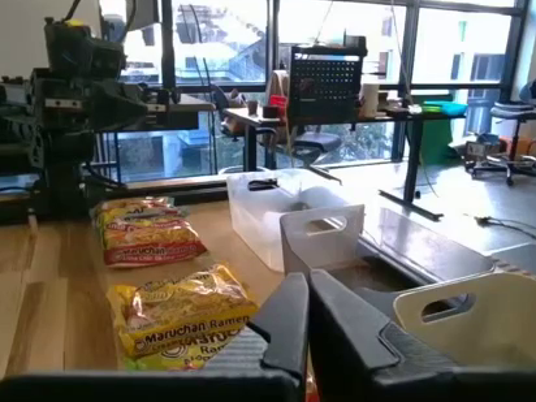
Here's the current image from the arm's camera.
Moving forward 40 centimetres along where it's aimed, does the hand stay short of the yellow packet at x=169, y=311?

No.

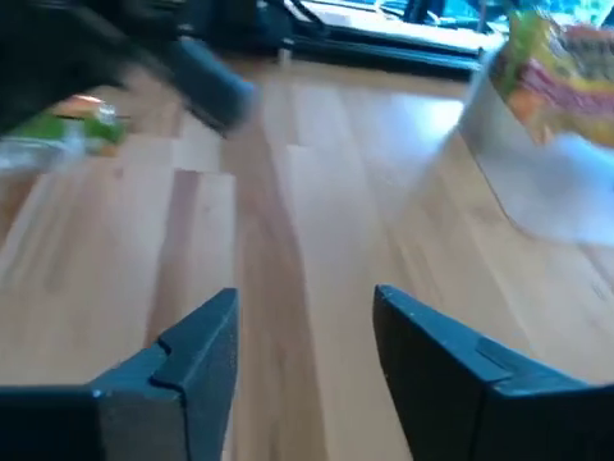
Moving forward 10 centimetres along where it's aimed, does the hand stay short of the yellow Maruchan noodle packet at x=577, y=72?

Yes.

